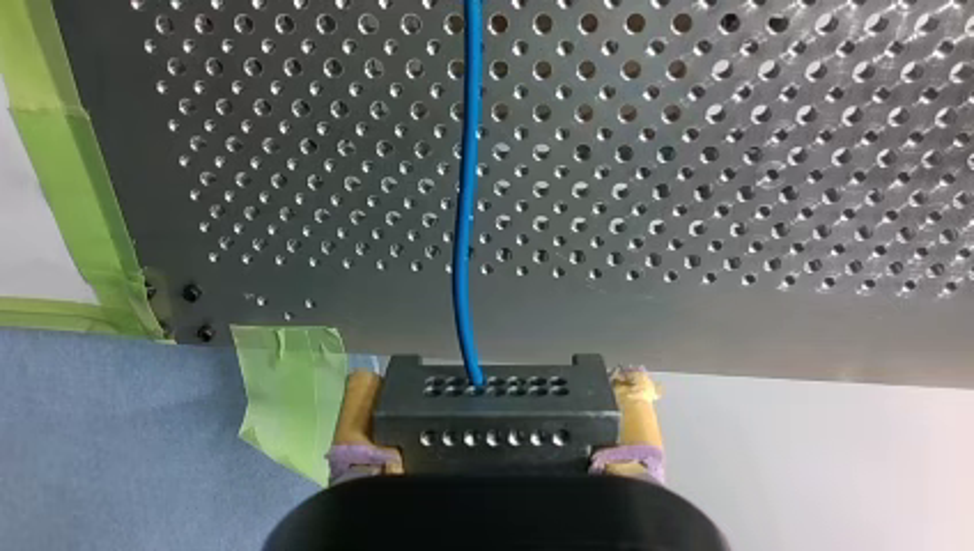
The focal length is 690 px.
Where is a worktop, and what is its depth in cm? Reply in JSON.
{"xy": [715, 173], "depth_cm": 33.5}
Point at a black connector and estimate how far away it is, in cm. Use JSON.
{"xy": [495, 402], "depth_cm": 12.1}
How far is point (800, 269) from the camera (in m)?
0.358
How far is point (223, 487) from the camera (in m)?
0.517
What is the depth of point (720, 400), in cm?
41.6
